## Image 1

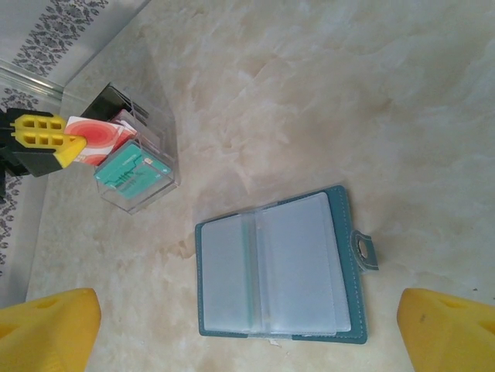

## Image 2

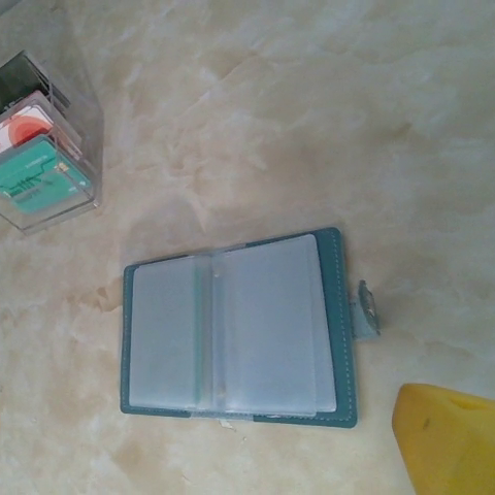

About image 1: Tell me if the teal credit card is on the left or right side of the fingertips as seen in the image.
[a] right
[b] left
b
